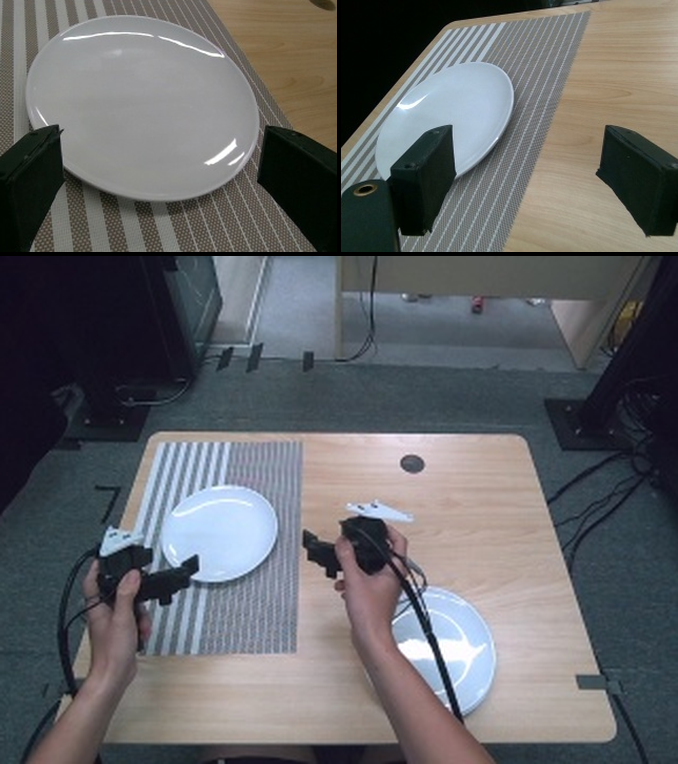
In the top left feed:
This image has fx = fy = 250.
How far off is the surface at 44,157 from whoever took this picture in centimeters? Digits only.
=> 7.5
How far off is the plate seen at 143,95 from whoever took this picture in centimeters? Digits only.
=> 23.4
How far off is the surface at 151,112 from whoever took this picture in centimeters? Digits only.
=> 22.6
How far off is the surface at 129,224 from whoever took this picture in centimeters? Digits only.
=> 16.9
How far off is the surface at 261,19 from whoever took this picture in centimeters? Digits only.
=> 37.1
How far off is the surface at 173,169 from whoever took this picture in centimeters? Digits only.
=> 19.4
